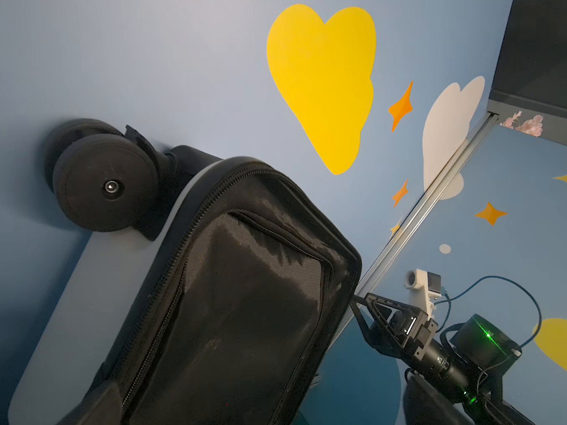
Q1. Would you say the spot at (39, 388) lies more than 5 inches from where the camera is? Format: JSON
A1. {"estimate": true}

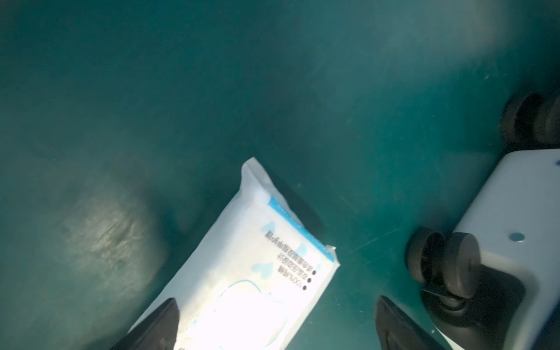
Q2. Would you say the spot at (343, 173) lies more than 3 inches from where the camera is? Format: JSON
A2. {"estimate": true}

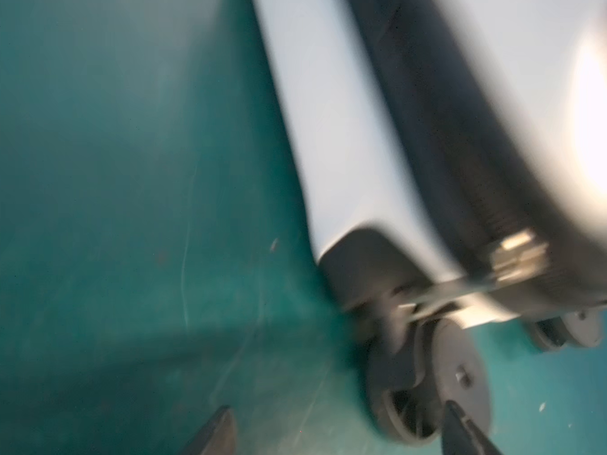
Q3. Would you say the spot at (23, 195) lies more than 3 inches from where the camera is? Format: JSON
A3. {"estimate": true}

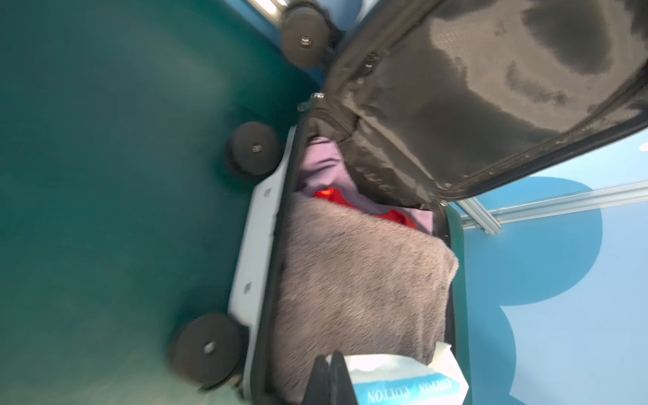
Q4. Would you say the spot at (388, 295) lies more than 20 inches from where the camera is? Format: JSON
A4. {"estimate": false}

